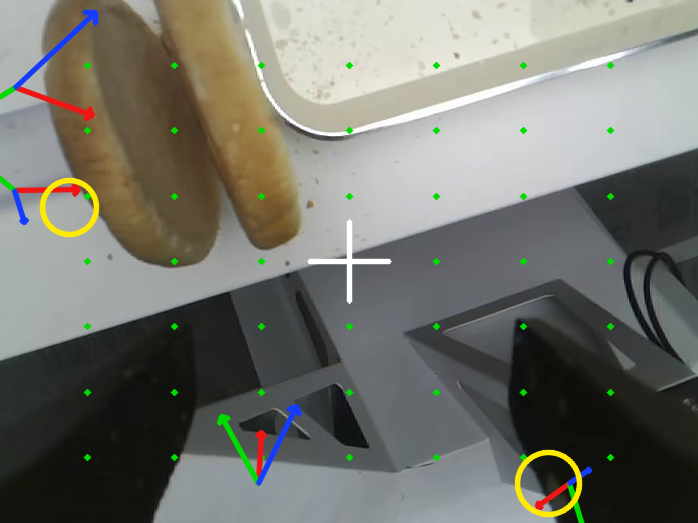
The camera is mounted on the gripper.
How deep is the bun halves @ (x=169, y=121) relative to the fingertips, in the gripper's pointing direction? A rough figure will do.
7 centimeters
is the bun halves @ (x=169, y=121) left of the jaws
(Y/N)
Y
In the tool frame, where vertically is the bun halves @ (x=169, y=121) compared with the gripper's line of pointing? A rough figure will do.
up by 4 centimeters
